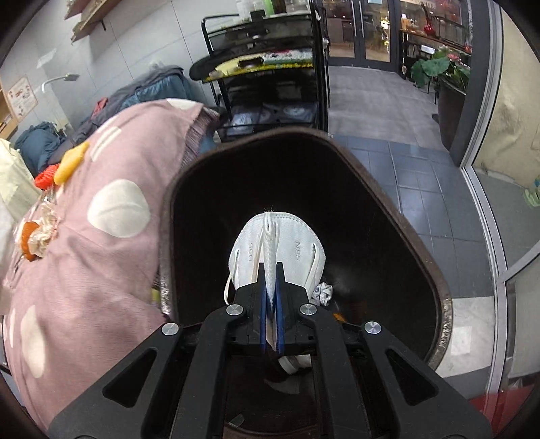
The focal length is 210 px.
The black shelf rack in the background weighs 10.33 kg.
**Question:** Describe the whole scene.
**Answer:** A gripper holds a crumpled white piece over a large dark open bin with a few bits of litter inside. To the left is a surface covered with a spotted pink cloth and scattered with small colourful items. Behind the bin are a black shelf rack, a grey tiled floor and a potted plant near a doorway.

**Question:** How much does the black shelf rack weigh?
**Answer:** 10.33 kg

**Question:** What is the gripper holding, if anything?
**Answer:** A crumpled white, tissue-like piece

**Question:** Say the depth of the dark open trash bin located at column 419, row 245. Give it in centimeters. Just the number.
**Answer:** 13.1

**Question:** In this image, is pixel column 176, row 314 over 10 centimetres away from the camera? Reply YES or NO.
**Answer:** YES

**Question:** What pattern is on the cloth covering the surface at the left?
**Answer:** Pale round spots on pink

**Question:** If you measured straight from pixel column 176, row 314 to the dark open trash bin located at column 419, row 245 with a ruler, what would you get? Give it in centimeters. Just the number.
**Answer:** 19.4

